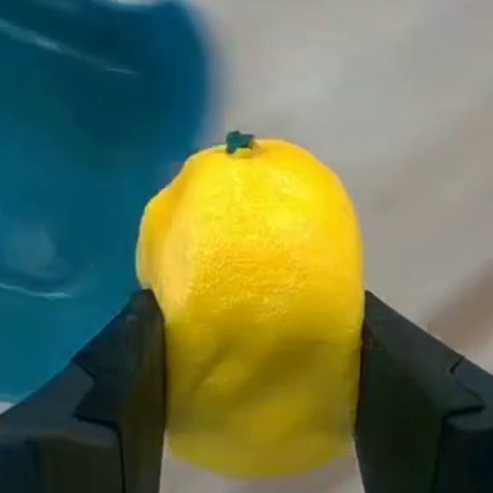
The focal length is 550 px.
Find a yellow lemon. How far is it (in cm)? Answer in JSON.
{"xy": [249, 258], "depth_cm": 9.0}
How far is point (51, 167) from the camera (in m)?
0.248
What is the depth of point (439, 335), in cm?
29.8
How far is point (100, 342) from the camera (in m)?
0.079
